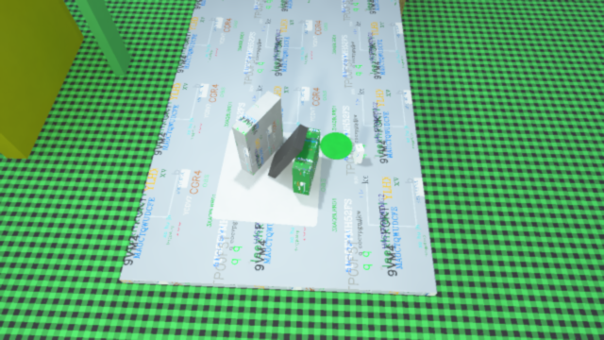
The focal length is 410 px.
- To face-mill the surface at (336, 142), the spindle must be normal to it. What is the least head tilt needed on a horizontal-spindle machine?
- 90 deg
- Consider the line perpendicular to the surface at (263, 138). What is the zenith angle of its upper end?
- 90 deg
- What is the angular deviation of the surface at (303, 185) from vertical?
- 0 deg
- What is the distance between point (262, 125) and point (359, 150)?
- 28.0 centimetres
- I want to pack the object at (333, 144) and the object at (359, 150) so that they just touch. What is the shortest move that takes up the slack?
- 1.4 centimetres
